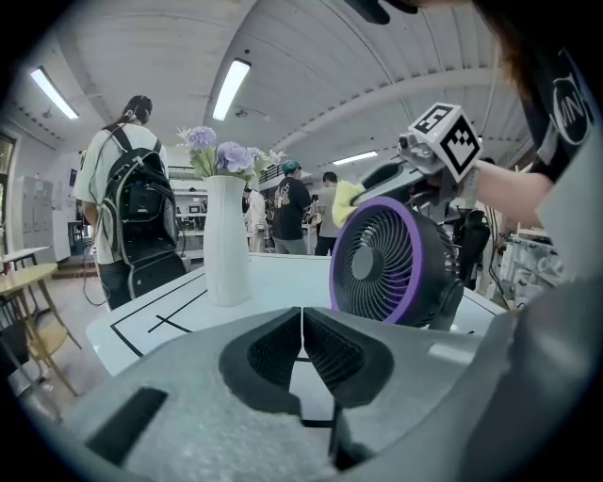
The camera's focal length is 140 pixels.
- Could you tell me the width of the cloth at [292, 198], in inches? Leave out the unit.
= 12.2
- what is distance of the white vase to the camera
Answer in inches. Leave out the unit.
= 9.1
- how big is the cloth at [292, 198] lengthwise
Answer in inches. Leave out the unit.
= 24.2
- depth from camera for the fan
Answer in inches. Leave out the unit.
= 5.1
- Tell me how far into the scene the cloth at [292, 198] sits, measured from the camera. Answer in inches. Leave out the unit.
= 53.7
